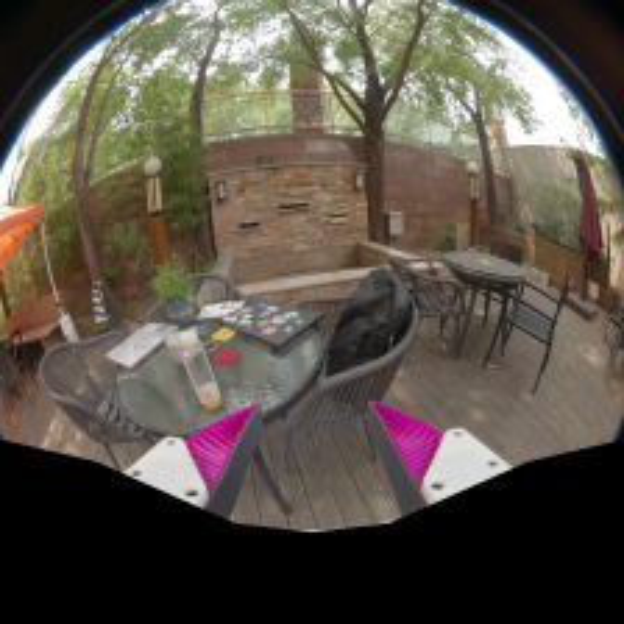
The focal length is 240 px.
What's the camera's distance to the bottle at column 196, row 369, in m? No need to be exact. 0.5 m
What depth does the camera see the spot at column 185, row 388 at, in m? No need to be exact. 0.6 m
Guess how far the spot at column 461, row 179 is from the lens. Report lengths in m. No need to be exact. 4.2 m
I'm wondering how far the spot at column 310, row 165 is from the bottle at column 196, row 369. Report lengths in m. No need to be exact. 3.7 m
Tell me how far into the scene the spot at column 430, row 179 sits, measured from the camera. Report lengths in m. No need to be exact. 4.0 m
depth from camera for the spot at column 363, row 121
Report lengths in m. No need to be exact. 3.0 m
